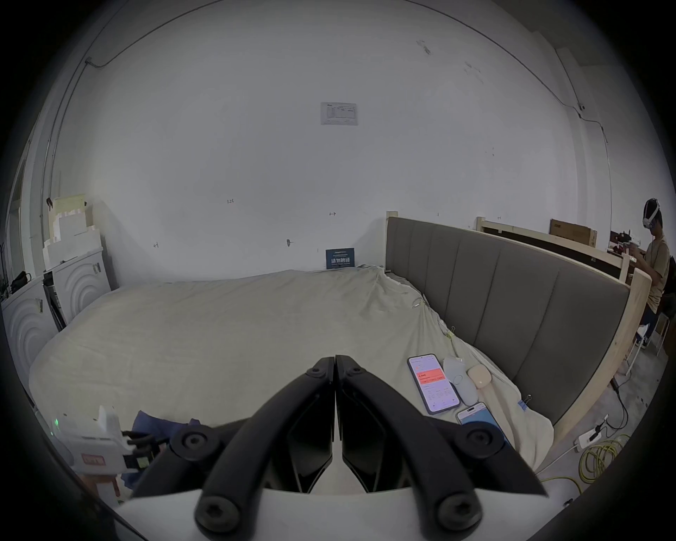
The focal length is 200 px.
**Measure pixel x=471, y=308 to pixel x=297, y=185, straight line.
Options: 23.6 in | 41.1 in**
41.1 in

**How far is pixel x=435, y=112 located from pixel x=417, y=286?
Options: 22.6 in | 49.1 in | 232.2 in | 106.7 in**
49.1 in

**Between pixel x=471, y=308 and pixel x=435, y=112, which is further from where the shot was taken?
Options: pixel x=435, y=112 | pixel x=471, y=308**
pixel x=435, y=112

